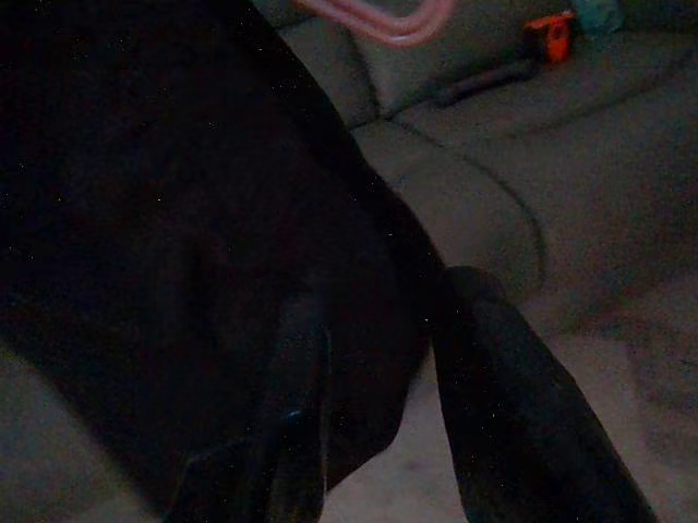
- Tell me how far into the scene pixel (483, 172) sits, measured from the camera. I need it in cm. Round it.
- 64 centimeters or so.
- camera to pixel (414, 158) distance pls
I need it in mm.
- Roughly 741 millimeters.
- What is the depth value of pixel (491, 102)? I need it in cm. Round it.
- Estimated at 83 centimeters.
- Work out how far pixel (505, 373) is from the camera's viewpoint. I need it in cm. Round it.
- About 6 centimeters from the camera.
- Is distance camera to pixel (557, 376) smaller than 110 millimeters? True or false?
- True
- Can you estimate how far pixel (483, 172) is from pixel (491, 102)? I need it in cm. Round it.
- ~26 centimeters
